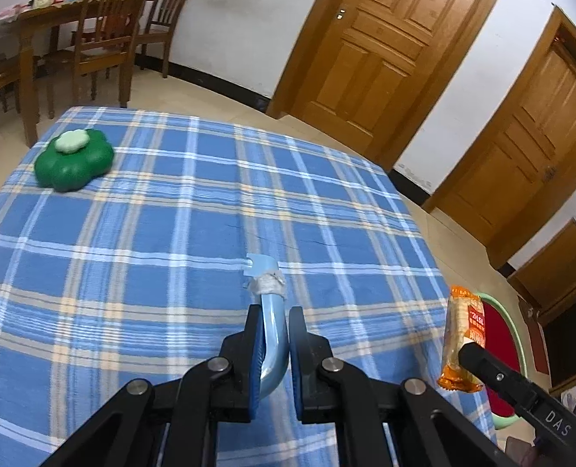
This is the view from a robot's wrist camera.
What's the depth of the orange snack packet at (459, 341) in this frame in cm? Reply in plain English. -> Estimated at 15cm.
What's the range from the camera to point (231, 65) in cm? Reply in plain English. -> Maybe 169cm.
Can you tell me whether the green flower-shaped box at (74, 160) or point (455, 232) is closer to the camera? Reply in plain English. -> The green flower-shaped box at (74, 160) is closer to the camera.
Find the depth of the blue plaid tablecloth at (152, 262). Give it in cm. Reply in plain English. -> That's 19cm.
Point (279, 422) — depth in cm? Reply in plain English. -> It's 15cm away.
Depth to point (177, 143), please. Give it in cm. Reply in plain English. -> The camera is 30cm from point (177, 143).
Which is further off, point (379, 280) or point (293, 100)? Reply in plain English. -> Point (293, 100).
